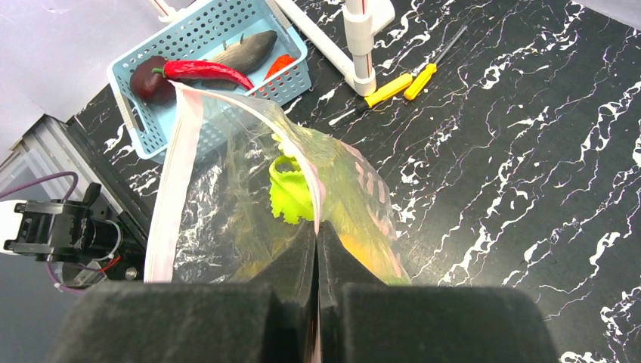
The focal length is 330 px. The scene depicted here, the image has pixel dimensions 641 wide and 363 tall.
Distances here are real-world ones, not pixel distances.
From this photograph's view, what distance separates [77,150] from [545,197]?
79.1 centimetres

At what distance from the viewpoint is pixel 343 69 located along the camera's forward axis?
0.519 meters

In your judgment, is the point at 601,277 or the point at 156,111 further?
the point at 156,111

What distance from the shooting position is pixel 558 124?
17.91 inches

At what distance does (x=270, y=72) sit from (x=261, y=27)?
131mm

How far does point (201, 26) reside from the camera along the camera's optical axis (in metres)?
0.576

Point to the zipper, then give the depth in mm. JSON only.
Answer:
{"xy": [169, 181], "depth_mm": 187}

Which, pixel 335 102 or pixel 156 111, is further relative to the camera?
pixel 156 111

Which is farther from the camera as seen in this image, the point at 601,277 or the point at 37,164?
the point at 37,164

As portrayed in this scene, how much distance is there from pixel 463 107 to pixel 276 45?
1.084 ft

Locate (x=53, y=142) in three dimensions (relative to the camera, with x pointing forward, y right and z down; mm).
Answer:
(638, -528, -83)

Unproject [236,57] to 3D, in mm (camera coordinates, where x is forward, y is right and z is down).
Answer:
(557, -143, -218)

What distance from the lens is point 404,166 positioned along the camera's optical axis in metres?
0.482

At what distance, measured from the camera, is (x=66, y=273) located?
1.774 feet

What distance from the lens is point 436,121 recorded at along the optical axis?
492mm

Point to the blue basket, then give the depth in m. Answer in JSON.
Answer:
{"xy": [292, 79], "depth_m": 0.503}

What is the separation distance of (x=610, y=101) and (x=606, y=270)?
23.3 centimetres

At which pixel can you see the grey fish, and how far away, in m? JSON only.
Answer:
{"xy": [245, 51], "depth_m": 0.553}

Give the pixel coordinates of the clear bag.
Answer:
(219, 197)

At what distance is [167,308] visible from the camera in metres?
0.032

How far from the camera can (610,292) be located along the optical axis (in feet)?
1.272
